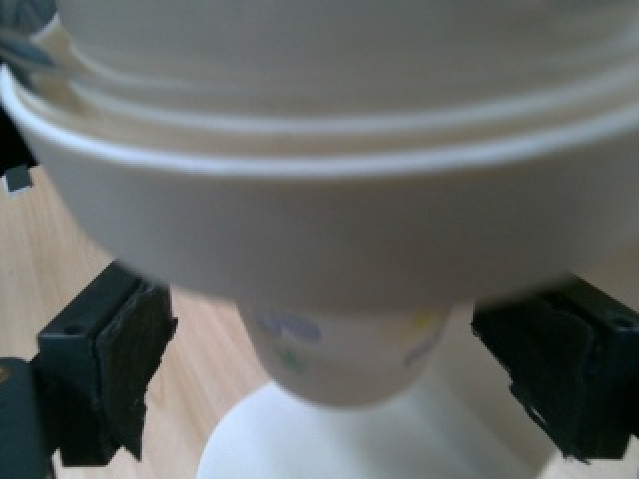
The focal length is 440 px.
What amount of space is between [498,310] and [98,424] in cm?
7.5

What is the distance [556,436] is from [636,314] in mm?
24

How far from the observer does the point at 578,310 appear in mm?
75

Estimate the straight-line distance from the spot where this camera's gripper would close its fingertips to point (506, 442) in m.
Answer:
0.121

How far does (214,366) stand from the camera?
23.4cm

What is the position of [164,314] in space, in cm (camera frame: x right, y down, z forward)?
(-3.1, 1.5, 8.5)

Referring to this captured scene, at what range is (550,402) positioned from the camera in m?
0.077

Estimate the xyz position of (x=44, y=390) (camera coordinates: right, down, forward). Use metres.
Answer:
(-0.041, 0.023, 0.062)

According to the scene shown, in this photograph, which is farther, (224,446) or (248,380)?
(248,380)

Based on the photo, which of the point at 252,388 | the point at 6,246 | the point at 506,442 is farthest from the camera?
the point at 6,246

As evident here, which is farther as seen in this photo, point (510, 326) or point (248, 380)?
point (248, 380)

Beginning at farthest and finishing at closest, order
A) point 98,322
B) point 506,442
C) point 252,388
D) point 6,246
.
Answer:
point 6,246 > point 252,388 > point 506,442 > point 98,322

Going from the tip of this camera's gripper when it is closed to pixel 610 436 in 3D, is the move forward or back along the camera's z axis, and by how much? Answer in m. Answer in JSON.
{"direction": "back", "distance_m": 0.041}

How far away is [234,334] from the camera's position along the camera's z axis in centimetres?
25.0

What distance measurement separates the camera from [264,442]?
19.1 cm

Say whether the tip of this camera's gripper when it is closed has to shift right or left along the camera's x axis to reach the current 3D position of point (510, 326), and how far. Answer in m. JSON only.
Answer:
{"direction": "right", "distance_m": 0.036}

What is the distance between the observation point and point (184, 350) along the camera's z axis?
0.242 meters

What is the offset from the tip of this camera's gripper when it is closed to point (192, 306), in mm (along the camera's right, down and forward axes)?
(-80, 35, 154)

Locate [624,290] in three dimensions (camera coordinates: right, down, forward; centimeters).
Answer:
(17.8, 3.0, 26.8)

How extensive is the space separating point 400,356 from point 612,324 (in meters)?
0.039

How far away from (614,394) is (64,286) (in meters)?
0.305

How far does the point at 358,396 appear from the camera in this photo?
10.3 cm

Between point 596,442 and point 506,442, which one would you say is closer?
point 596,442

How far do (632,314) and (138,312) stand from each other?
3.19 inches

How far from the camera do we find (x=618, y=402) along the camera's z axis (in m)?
0.070

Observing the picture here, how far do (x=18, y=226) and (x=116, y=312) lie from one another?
0.340 m

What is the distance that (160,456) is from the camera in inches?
7.77
